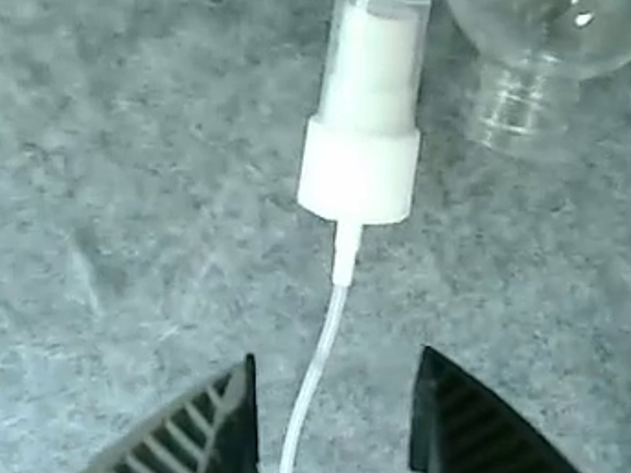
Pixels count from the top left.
**Question:** Estimate how far from the lens the point at (19, 264) is. Report lengths in inches. Roughly is fine. Number only.
**Answer:** 8

**Question:** Looking at this photo, what's the depth of the point at (451, 2)? Report lengths in inches. Roughly is fine. Number only.
**Answer:** 7

**Question:** what is distance between the point at (451, 2) and the point at (295, 438)
Report lengths in inches. Roughly is fine. Number only.
**Answer:** 4

